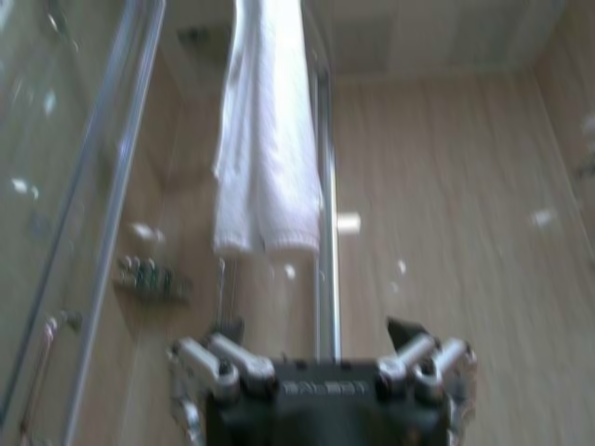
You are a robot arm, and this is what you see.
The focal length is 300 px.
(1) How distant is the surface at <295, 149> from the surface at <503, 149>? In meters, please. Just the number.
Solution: 1.3
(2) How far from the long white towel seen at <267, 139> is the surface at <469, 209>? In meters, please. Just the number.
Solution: 1.1
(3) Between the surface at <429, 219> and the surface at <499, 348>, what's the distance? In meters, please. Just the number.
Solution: 0.5
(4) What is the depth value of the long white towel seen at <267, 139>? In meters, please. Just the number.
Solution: 0.5
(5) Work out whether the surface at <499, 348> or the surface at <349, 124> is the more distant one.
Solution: surface at <349, 124>
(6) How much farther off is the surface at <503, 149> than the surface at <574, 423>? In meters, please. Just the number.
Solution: 0.4
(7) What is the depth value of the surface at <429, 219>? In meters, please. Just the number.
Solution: 1.3
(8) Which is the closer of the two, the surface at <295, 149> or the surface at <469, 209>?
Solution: surface at <295, 149>
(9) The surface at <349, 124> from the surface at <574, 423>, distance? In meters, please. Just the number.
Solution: 1.2
